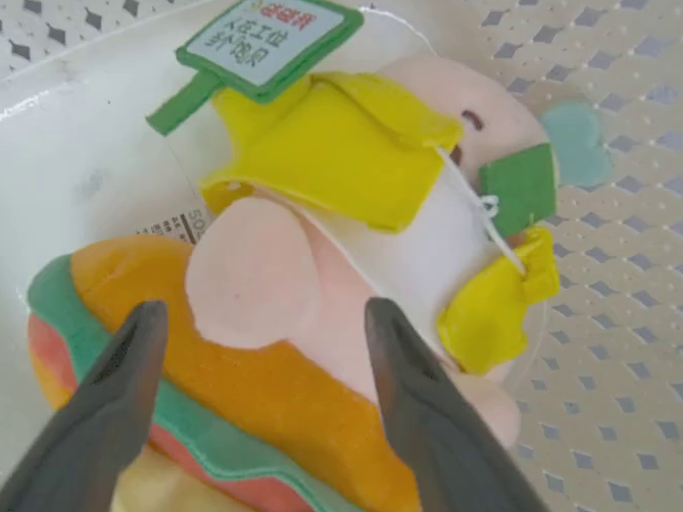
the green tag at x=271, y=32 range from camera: 14.6cm.
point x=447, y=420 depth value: 7.2cm.
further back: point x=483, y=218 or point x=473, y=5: Point x=473, y=5.
